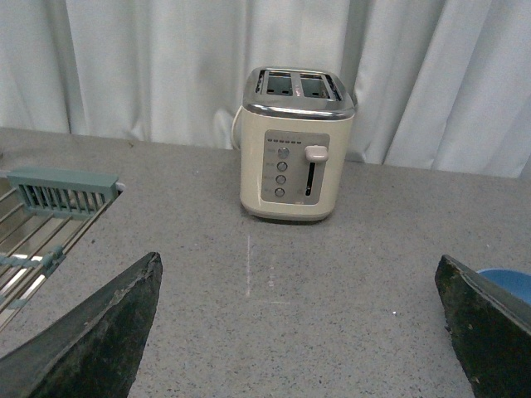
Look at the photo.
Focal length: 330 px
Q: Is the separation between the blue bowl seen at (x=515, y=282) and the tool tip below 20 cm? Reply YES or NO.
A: NO
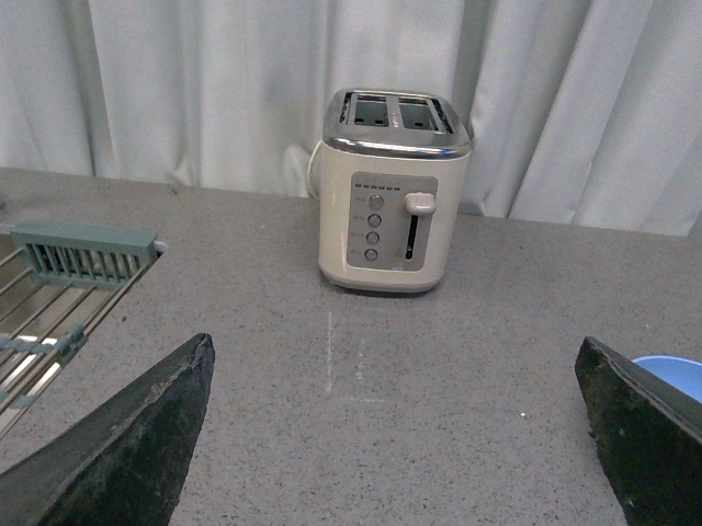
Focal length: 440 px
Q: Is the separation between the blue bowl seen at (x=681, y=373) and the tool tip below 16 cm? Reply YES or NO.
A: NO
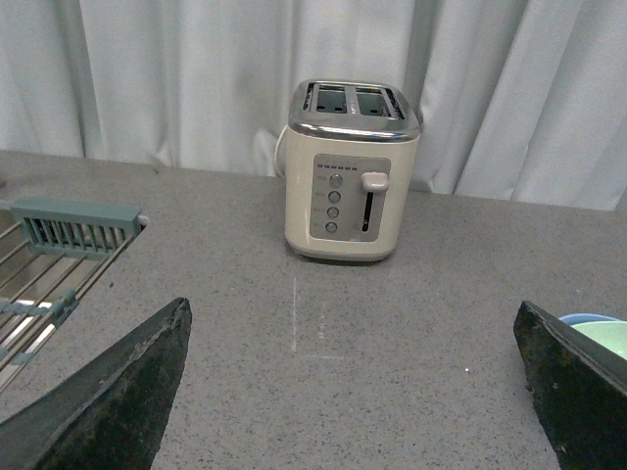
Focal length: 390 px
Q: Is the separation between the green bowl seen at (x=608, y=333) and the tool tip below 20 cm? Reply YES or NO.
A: NO
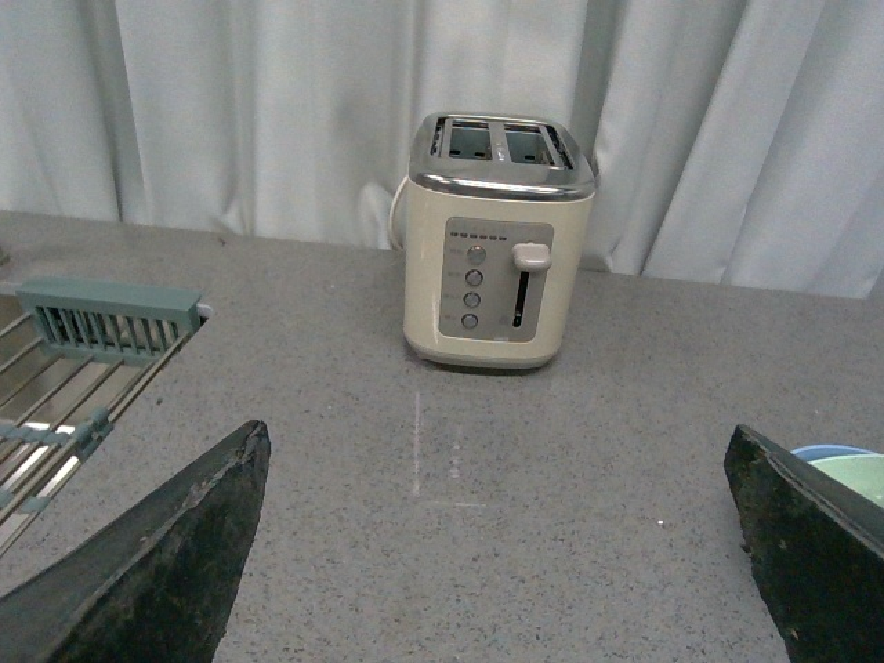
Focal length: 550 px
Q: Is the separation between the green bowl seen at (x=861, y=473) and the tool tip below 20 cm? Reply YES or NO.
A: NO
